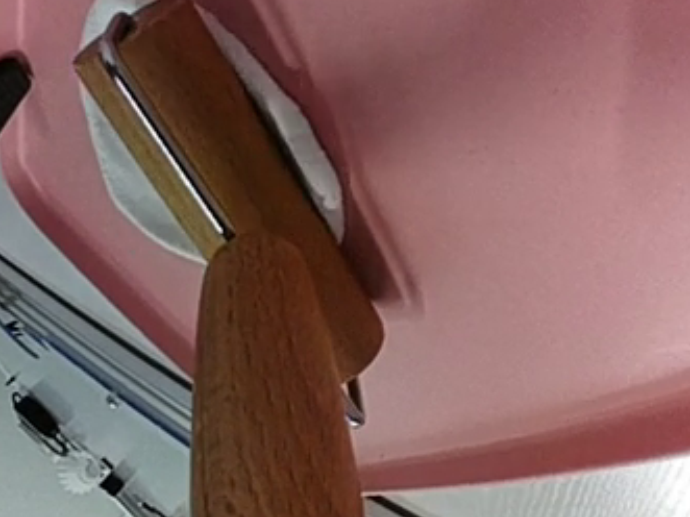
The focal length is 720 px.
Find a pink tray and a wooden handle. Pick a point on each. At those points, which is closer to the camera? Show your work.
Pink tray: pixel (657, 222), depth: about 12.3 cm
Wooden handle: pixel (274, 455), depth: about 9.5 cm
Depths: 9.5 < 12.3
Answer: wooden handle
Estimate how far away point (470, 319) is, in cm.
17.9
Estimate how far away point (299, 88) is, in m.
0.161
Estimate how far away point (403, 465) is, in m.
0.267
